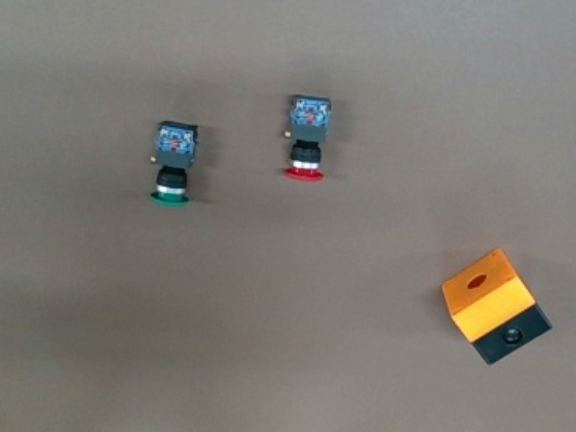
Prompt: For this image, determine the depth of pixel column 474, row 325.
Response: Approximately 55.2 centimetres.

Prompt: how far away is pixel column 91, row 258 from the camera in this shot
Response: Approximately 65.7 centimetres.

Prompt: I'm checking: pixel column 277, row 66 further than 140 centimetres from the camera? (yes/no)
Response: No.

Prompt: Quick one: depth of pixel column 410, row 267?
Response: Approximately 62.2 centimetres.

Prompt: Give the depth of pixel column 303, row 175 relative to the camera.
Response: Approximately 57.6 centimetres.

